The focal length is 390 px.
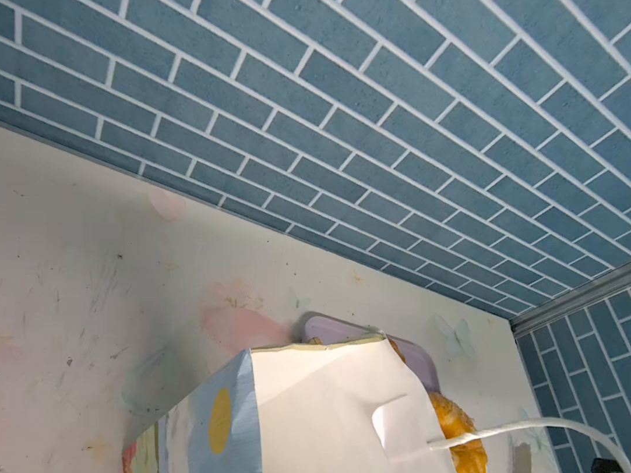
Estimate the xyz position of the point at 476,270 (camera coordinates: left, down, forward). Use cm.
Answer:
(-32.7, 7.2, 82.3)

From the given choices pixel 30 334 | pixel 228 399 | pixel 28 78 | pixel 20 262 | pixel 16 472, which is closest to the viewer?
pixel 228 399

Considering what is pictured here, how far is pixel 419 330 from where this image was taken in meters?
0.738

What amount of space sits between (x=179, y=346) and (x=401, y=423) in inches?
11.47

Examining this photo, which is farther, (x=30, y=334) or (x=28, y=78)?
(x=28, y=78)

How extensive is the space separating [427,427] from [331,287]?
0.414m

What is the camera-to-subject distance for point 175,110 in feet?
1.672

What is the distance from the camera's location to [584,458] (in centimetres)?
77.5

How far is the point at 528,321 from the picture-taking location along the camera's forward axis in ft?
3.123

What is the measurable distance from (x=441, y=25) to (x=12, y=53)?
1.550ft

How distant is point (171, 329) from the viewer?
1.480 feet

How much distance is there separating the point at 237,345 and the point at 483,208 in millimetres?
462

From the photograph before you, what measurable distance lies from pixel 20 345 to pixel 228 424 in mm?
302

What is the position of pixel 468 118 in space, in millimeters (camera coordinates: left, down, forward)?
(-200, -141, 554)

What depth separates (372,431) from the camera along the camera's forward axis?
264 millimetres

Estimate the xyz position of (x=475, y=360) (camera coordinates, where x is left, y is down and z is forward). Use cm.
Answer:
(-32.6, 24.2, 80.5)

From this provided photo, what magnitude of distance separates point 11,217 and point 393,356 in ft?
1.416

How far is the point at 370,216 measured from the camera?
2.250ft

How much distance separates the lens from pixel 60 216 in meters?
0.450

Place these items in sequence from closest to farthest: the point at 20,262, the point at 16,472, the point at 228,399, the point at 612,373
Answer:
the point at 228,399, the point at 16,472, the point at 20,262, the point at 612,373

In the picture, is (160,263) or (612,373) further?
(612,373)

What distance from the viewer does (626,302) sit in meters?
0.817
